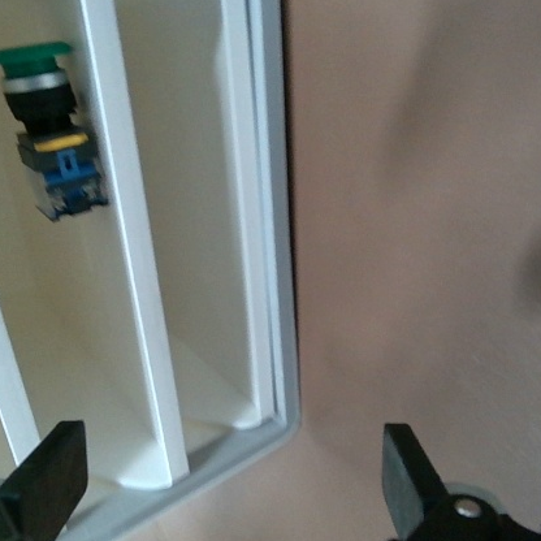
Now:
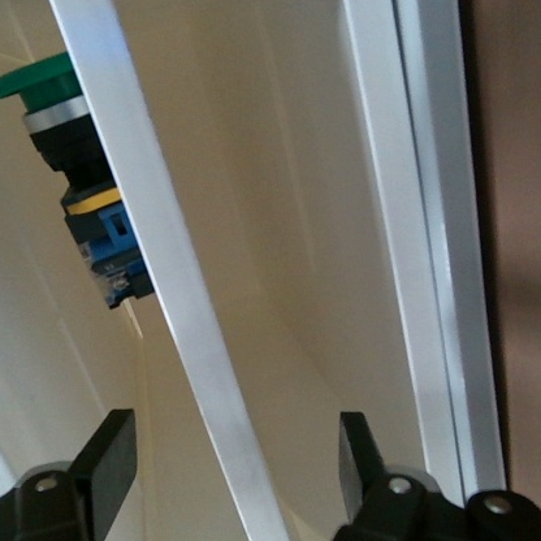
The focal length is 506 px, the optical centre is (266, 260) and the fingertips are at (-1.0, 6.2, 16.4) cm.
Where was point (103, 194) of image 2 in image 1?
[65, 139]
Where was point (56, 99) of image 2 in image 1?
[34, 72]
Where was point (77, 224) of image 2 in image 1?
[39, 158]
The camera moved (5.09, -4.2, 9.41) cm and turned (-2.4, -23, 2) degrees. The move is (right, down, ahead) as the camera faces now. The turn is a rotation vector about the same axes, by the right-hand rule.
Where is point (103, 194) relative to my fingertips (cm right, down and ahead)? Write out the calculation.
Same point in image 1: (65, 139)
Lens distortion: small
Without the rotation = (65, 139) rotated by (2.4, 23, -2) degrees = (273, 129)
Disparity in x = 273 − 103 = 170 px
Pixels from centre = 273 − 266 = 7 px
Depth = (focal length × move right − pixels from centre × move ahead) ÷ disparity = (506 × 5.09 − 7 × 9.41) ÷ 170 = (2575.54 − 65.87) ÷ 170 = 2509.67 ÷ 170 = 14.8 cm
Right of the camera = (x − centre x) × depth ÷ focal length = (103 − 266) × 14.8 ÷ 506 = -4.8 cm
Down from the camera = (y − centre y) × depth ÷ focal length = (194 − 260) × 14.8 ÷ 506 = -1.9 cm
From the fingertips = (right, down, depth) − fingertips = (-4.8, -1.9, 14.8) − (-1.0, 6.2, 16.4) = (-3.8, -8.1, -1.6) cm
Is that point where the fingertips would close? no
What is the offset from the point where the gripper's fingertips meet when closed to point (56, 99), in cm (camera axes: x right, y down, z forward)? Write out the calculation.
Same point in image 1: (34, 72)
Lens distortion: small
Without the rotation = (34, 72) rotated by (2.4, 23, -2) degrees = (244, 71)
Disparity in x = 244 − 56 = 188 px
Pixels from centre = 244 − 266 = -22 px
Depth = (focal length × move right − pixels from centre × move ahead) ÷ disparity = (506 × 5.09 − (-22) × 9.41) ÷ 188 = (2575.54 − (-207.02)) ÷ 188 = 2782.56 ÷ 188 = 14.8 cm
Right of the camera = (x − centre x) × depth ÷ focal length = (56 − 266) × 14.8 ÷ 506 = -6.1 cm
Down from the camera = (y − centre y) × depth ÷ focal length = (99 − 260) × 14.8 ÷ 506 = -4.7 cm
From the fingertips = (right, down, depth) − fingertips = (-6.1, -4.7, 14.8) − (-1.0, 6.2, 16.4) = (-5.1, -10.9, -1.6) cm
Is that point where the fingertips would close? no
